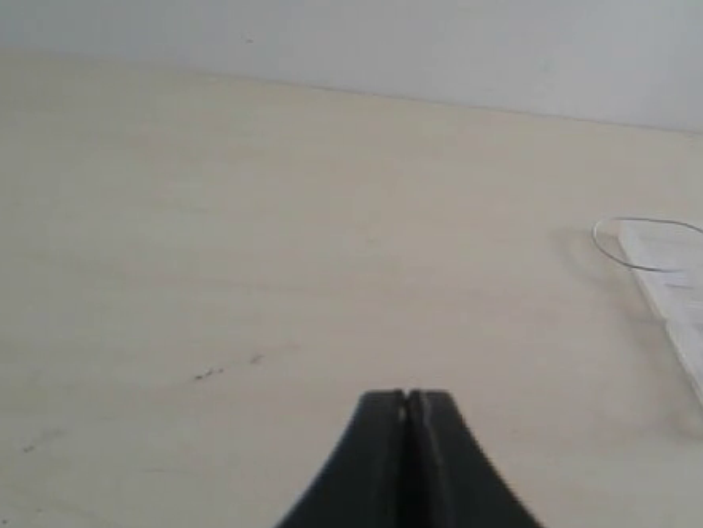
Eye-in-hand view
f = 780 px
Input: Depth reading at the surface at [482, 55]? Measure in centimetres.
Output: 65 centimeters.
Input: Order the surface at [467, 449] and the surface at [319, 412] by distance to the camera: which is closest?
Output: The surface at [467, 449].
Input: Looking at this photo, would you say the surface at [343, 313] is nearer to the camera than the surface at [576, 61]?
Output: Yep.
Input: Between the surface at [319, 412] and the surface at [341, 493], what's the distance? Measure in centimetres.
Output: 28 centimeters.
